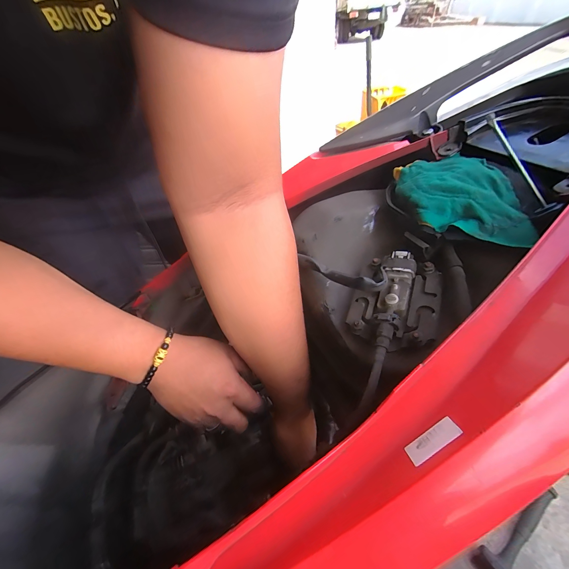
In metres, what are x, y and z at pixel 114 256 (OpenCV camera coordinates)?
(-0.255, -0.042, 0.409)

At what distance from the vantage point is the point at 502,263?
248 millimetres

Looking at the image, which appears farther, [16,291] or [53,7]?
[16,291]

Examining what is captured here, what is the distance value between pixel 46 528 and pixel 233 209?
468mm

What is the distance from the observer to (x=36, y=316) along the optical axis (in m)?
0.233

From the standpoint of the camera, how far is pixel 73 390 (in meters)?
0.384

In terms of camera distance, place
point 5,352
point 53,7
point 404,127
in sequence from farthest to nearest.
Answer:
point 404,127 > point 5,352 > point 53,7

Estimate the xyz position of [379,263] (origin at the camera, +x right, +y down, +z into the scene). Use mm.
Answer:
(101, -23, 291)

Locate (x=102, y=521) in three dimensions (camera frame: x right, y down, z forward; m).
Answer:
(-0.267, 0.349, 0.402)

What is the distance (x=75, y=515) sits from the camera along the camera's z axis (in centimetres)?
38.5

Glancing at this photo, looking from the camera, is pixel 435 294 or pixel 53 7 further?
pixel 435 294

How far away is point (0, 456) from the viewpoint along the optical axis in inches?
12.79

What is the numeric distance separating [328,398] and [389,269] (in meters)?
0.160

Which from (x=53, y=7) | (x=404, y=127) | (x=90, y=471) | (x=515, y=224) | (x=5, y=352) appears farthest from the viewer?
(x=90, y=471)

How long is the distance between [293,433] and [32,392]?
0.335 m

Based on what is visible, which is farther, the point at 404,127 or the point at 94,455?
the point at 94,455

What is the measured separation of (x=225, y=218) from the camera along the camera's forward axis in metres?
0.224

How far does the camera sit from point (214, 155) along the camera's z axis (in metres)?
0.184

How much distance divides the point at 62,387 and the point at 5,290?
211mm

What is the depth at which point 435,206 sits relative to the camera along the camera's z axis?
0.268 m

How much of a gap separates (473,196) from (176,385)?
0.347m

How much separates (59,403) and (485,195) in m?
0.570

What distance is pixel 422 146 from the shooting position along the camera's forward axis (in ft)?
1.149
